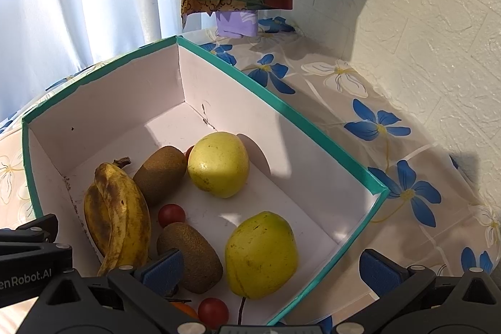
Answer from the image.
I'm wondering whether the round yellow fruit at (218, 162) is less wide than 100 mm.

Yes

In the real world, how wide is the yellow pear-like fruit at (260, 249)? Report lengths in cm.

6.1

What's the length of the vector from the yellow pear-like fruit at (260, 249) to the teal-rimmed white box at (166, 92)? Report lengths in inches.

9.8

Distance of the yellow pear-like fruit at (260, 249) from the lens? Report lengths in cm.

19.8

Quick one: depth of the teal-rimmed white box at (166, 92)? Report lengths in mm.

324

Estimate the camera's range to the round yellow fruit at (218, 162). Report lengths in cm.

24.2

